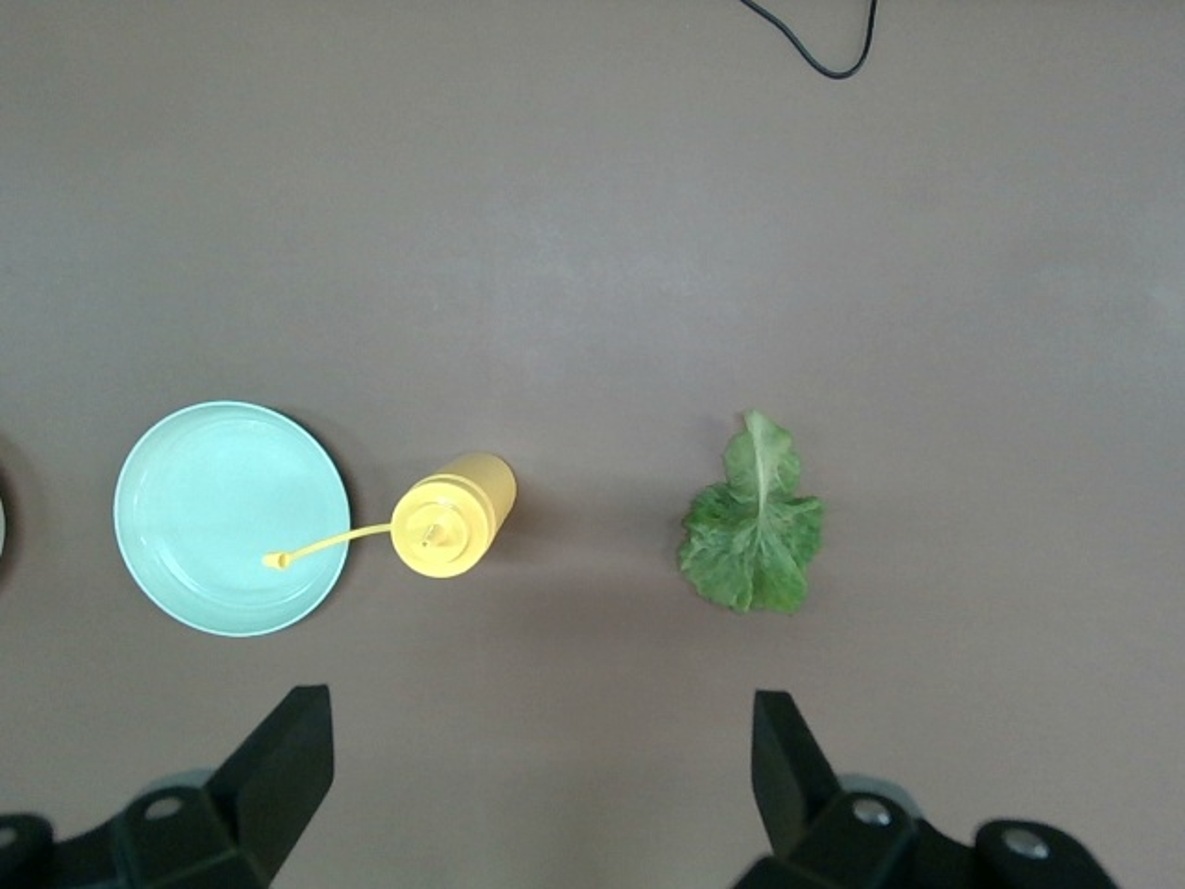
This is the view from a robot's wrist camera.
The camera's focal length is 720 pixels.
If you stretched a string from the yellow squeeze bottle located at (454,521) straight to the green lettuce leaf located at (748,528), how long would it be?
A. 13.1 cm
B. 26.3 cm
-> B
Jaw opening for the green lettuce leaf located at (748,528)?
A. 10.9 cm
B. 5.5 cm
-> A
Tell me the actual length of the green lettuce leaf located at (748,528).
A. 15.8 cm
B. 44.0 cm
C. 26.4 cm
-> A
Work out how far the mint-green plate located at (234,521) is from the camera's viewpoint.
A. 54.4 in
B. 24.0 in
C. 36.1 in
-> B
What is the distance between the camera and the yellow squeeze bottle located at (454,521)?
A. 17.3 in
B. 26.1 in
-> A
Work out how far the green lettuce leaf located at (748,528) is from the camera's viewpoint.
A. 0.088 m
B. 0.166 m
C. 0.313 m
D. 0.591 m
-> D
